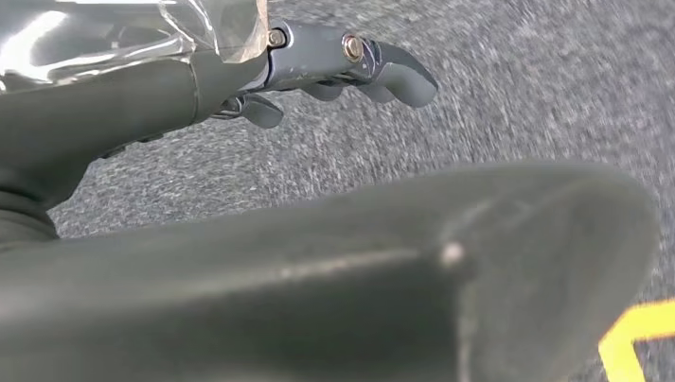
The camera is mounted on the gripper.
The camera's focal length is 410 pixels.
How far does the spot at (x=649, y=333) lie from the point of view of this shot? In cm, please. 42.6 centimetres
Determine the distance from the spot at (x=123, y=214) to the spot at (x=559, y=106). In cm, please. 58.0 centimetres
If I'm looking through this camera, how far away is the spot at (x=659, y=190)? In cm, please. 43.8 centimetres
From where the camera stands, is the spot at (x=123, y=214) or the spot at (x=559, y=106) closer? The spot at (x=559, y=106)
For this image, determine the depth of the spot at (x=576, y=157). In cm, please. 45.8 centimetres
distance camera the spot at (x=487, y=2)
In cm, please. 49.9 centimetres
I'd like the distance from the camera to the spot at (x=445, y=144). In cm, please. 49.1 centimetres
